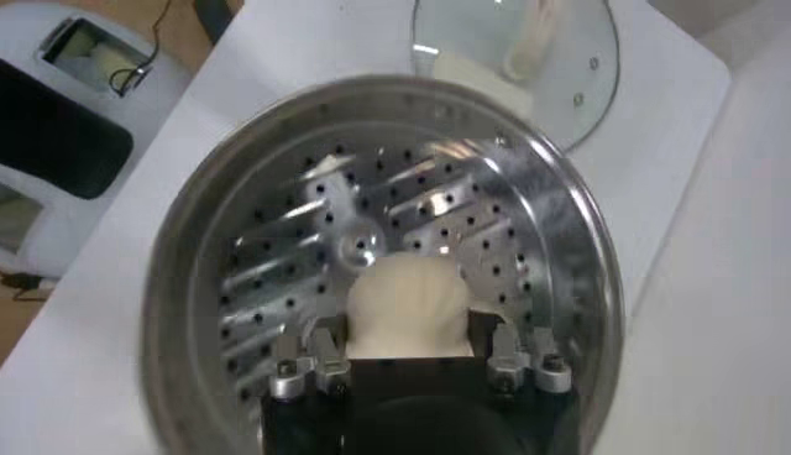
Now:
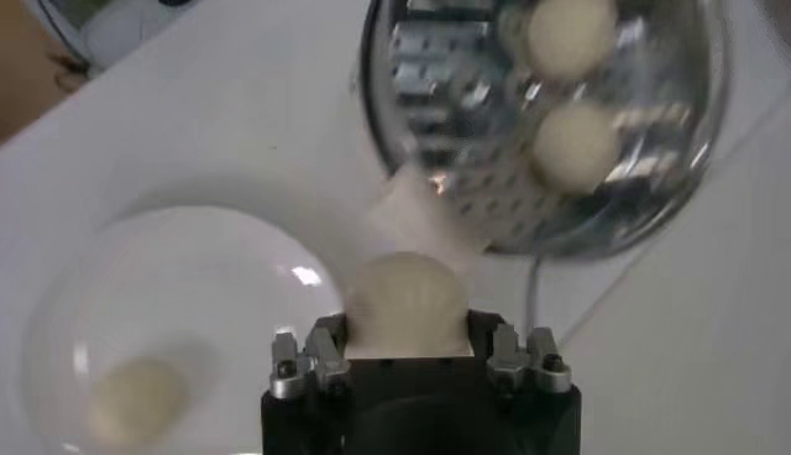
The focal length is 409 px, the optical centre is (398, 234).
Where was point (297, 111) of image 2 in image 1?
hidden
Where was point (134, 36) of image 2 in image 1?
[71, 237]
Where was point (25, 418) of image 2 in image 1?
out of view
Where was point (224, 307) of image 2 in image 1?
out of view
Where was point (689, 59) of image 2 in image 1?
[560, 227]
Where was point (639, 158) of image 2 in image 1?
hidden
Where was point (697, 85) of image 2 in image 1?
[578, 261]
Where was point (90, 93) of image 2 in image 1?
out of view
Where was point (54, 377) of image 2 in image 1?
out of view
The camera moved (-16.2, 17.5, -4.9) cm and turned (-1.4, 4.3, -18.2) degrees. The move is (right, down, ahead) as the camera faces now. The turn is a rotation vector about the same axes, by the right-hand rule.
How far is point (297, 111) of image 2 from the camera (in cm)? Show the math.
Same point in image 1: hidden, so can't triangulate
Depth by eye ≈ 45.3 cm
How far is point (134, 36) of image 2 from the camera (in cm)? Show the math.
Same point in image 1: (71, 237)
Lens distortion: small
With the camera's turn undone = (71, 237) rotated by (1.4, -4.3, 18.2) degrees = (35, 113)
Shift in x = 35 - 134 = -99 px
Pixels from centre = 35 - 398 = -363 px
Depth = (focal length × move right - pixels from centre × move ahead) / shift = (409 × (-16.2) - (-363) × (-4.9)) / (-99) = (-6625.8 - 1778.7) / (-99) = -8404.5 / (-99) = 84.9 cm
